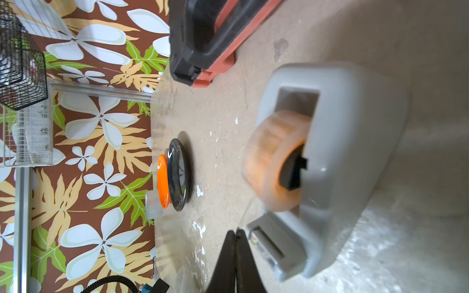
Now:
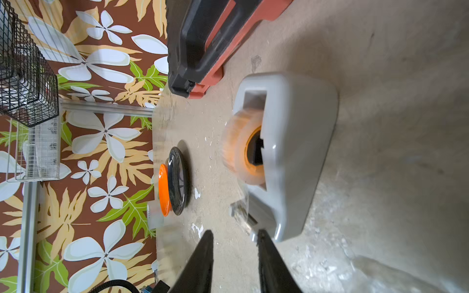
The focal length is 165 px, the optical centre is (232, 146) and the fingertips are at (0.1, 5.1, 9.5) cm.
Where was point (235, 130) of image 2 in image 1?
[267, 143]
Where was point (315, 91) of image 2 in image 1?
[387, 93]
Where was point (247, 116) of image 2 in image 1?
[286, 126]
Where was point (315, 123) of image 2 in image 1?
[381, 138]
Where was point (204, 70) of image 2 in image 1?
[214, 54]
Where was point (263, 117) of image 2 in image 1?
[310, 129]
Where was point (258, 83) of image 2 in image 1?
[305, 78]
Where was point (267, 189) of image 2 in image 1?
[299, 217]
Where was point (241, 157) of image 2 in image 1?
[273, 178]
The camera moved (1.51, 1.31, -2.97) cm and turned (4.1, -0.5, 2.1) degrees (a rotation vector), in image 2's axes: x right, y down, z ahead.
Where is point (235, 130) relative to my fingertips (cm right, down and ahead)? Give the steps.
In image 1: (267, 143)
Lens distortion: small
Corrected for the turn = (267, 143) rotated by (-4.1, 0.5, -2.1) degrees = (269, 154)
Shift in x = 269 - 235 = 34 px
Pixels from centre = 269 - 232 = 37 px
Depth = (focal length * move right - pixels from centre * move ahead) / shift = (165 * 1.51 - 37 * (-2.97)) / 34 = (249.15 - (-109.89)) / 34 = 359.04 / 34 = 10.6 cm
Right of the camera = (x - centre x) * depth / focal length = (235 - 232) * 10.6 / 165 = 0.2 cm
Down from the camera = (y - centre y) * depth / focal length = (130 - 146) * 10.6 / 165 = -1.0 cm
From the fingertips = (right, down, depth) - fingertips = (0.2, -1.0, 10.6) - (0.1, 5.1, 9.5) = (0.1, -6.1, 1.1) cm
If I closed now, would that point be between the fingertips? no
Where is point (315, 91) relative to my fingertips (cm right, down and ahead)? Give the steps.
In image 1: (387, 93)
Lens distortion: small
Corrected for the turn = (387, 93) rotated by (-4.1, 0.5, -2.1) degrees = (385, 100)
Shift in x = 385 - 315 = 70 px
Pixels from centre = 385 - 232 = 153 px
Depth = (focal length * move right - pixels from centre * move ahead) / shift = (165 * 1.51 - 153 * (-2.97)) / 70 = (249.15 - (-454.41)) / 70 = 703.56 / 70 = 10.1 cm
Right of the camera ≈ 5.0 cm
Down from the camera ≈ -3.1 cm
From the fingertips = (right, down, depth) - fingertips = (5.0, -3.1, 10.1) - (0.1, 5.1, 9.5) = (4.9, -8.2, 0.6) cm
If I closed now, would that point be between the fingertips? no
